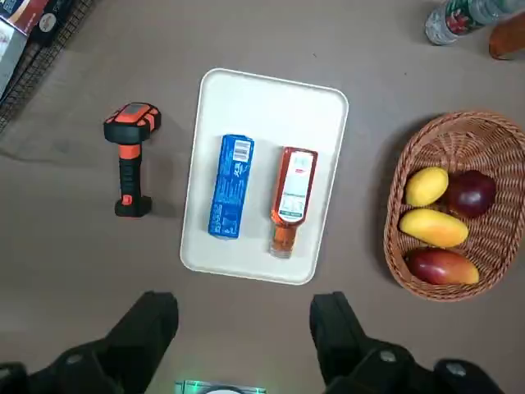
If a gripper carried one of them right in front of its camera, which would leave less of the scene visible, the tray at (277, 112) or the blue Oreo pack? The tray.
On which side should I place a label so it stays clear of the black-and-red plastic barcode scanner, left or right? Right.
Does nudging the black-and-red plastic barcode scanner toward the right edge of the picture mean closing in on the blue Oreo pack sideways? Yes.
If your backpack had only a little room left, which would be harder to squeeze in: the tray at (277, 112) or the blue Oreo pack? The tray.
